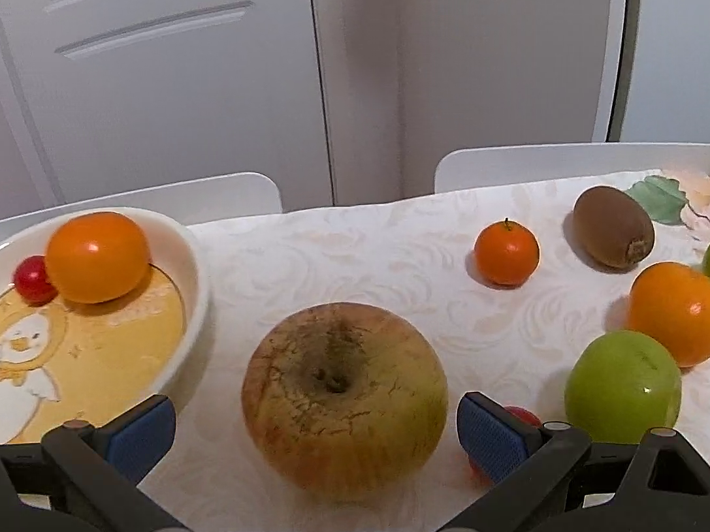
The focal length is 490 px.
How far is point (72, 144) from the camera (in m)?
1.116
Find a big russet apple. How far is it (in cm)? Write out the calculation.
Pixel: (343, 399)
Edge pixels: (265, 460), (425, 338)
Apparent size = √((425 - 265)² + (460 - 338)²) = 201 px
Physical size ≈ 6.5 cm
Depth = focal length × physical size / apparent size = 490 × 6.5 / 201 = 15.8 cm
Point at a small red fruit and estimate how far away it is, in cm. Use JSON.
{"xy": [34, 279], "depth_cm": 26.2}
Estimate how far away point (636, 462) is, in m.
0.074
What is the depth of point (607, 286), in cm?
24.7
